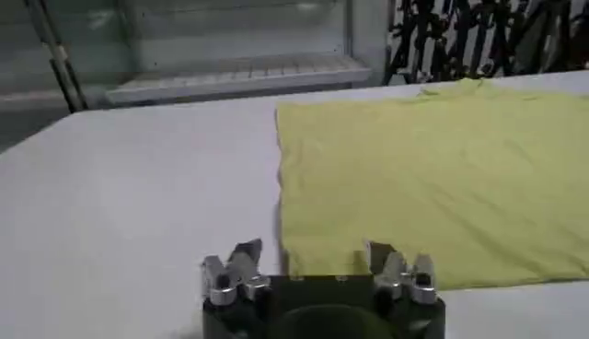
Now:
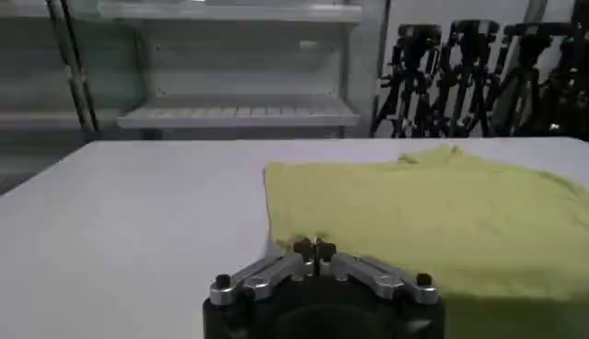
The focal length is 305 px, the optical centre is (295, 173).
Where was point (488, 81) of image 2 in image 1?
[510, 21]
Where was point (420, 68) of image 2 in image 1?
[434, 10]
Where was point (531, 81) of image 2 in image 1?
[561, 15]
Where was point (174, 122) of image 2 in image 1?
[168, 92]
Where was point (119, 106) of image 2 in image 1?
[107, 81]
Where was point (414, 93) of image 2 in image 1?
[429, 39]
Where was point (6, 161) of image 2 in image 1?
out of view
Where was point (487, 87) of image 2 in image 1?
[509, 28]
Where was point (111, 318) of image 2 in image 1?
[84, 315]
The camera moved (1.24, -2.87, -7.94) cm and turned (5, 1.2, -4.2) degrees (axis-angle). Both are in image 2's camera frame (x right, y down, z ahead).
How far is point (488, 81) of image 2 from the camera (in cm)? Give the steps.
Match in image 1: (510, 21)
Lens distortion: small
Corrected for the turn = (510, 21) rotated by (-5, -1.2, 4.2) degrees = (502, 70)
Disparity in x = 502 - 488 = 14 px
Pixels from centre = 502 - 295 = 207 px
Depth = (focal length * move right - pixels from centre * move ahead) / disparity = (305 * 1.24 - 207 * (-7.94)) / 14 = (378.2 - (-1643.58)) / 14 = 2021.78 / 14 = 144.4 cm
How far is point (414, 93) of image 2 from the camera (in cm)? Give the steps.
Match in image 1: (429, 39)
Lens distortion: small
Corrected for the turn = (429, 39) rotated by (-5, -1.2, 4.2) degrees = (425, 80)
Disparity in y = 80 - 93 = -13 px
Pixels from centre = 80 - 173 = -93 px
Depth = (focal length * move down - pixels from centre * move ahead) / disparity = (305 * (-2.87) - (-93) * (-7.94)) / (-13) = (-875.35 - 738.42) / (-13) = -1613.77 / (-13) = 124.1 cm
